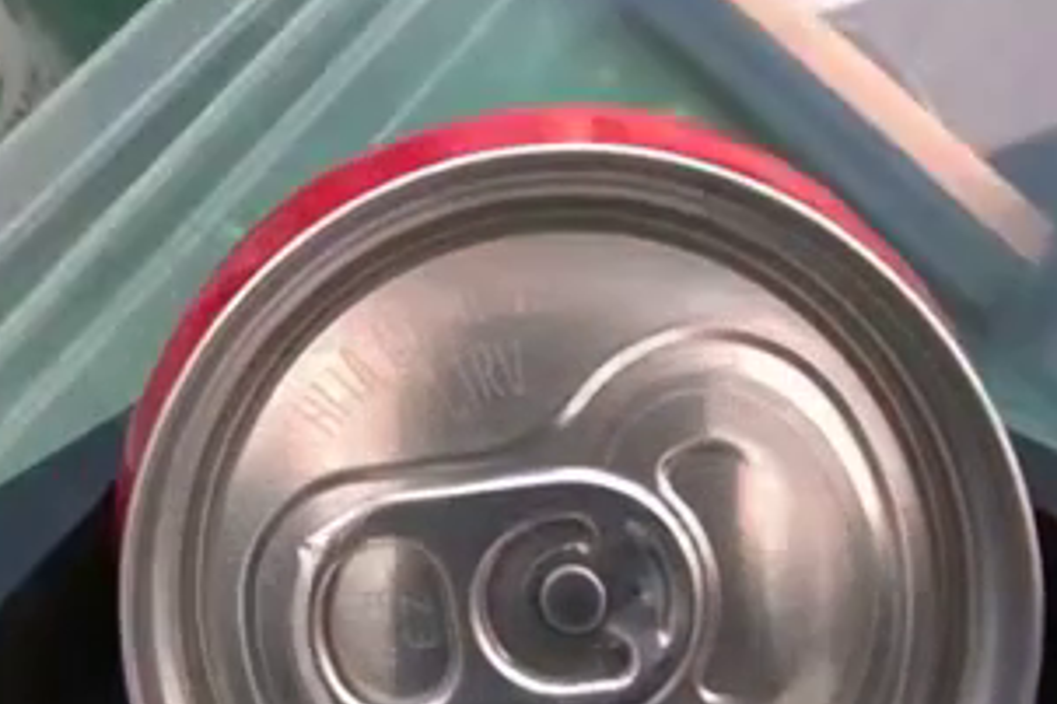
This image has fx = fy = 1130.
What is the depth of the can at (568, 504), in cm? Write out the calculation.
Physical size ≈ 5.8 cm
Edge pixels: (127, 504), (1023, 504)
Size in the image = 1023 - 127 = 896 px
Distance = focal length · physical size / size in the image = 1130 · 5.8 / 896 = 7.3 cm
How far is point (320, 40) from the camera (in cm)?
18.9
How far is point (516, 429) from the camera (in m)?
0.076
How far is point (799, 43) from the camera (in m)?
0.321
